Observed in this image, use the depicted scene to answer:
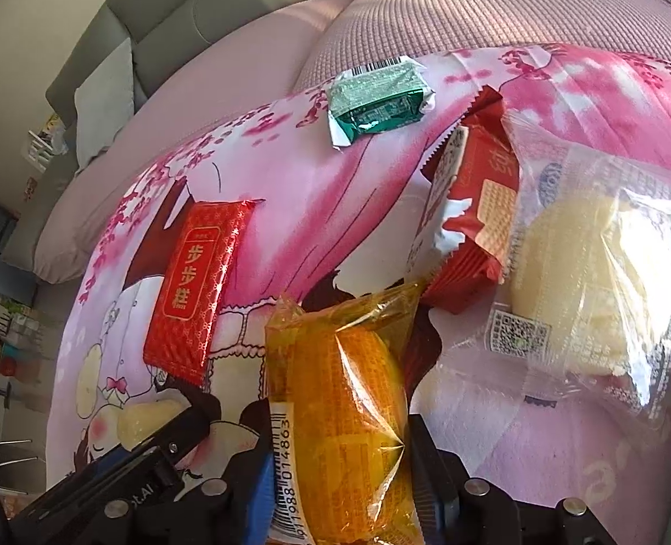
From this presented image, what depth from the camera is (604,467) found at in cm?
7.0

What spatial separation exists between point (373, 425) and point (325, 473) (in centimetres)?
2.0

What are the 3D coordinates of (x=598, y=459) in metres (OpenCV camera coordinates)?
(0.087, 0.056, 0.072)

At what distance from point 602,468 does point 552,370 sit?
44mm

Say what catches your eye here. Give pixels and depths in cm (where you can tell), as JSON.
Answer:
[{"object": "clear-wrapped cake", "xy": [594, 288]}, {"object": "orange snack bag", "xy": [344, 431], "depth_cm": 8.7}]

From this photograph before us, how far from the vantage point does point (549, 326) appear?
0.239ft

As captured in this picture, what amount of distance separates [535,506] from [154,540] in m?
0.094

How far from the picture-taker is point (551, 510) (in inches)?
2.15

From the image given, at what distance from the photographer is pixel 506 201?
0.323 ft

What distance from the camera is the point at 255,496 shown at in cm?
6.7

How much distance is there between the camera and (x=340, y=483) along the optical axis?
0.269ft

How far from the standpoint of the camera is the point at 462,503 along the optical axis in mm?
62

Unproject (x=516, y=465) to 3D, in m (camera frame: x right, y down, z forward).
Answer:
(0.061, 0.061, 0.086)

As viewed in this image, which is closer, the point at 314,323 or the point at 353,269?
the point at 314,323

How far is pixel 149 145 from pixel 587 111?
61.8 centimetres

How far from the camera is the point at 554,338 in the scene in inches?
2.82

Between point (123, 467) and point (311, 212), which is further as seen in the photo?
point (311, 212)

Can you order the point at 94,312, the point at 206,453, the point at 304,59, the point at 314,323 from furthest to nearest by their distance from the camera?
the point at 304,59 → the point at 94,312 → the point at 206,453 → the point at 314,323
